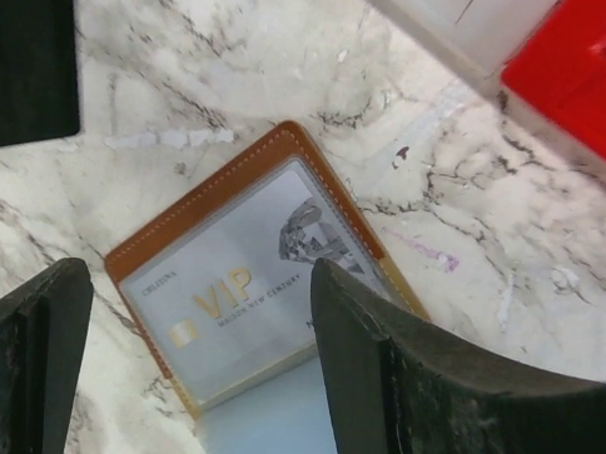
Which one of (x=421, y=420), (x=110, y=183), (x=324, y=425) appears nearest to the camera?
(x=421, y=420)

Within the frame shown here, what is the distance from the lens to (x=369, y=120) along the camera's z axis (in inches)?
7.43

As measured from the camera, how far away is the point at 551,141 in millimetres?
175

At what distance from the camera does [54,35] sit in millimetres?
127

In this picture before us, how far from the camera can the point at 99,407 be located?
24.0cm

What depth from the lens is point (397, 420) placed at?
81mm

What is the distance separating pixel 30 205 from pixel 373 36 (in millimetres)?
167

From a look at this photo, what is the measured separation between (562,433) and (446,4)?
0.121m

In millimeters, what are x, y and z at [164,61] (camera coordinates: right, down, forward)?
(-55, -66, 207)

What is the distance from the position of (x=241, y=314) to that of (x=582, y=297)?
0.110m

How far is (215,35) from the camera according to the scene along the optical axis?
20.0 centimetres

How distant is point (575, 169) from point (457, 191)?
33 millimetres

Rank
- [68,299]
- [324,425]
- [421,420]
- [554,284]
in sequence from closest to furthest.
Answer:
[421,420], [68,299], [554,284], [324,425]

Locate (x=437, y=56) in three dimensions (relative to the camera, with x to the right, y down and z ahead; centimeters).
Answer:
(4.2, -5.5, 18.0)

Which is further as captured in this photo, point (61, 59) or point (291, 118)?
point (291, 118)

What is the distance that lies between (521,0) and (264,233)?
0.108m

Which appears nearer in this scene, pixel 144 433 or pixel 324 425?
pixel 324 425

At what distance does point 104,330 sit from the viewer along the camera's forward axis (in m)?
0.234

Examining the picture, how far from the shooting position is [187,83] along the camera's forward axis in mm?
206

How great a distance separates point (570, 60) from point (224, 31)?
11.8 cm

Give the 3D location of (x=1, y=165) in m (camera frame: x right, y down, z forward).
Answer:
(-0.143, -0.029, 0.239)

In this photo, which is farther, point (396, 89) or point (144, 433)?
point (144, 433)

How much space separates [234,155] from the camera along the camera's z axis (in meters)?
0.204
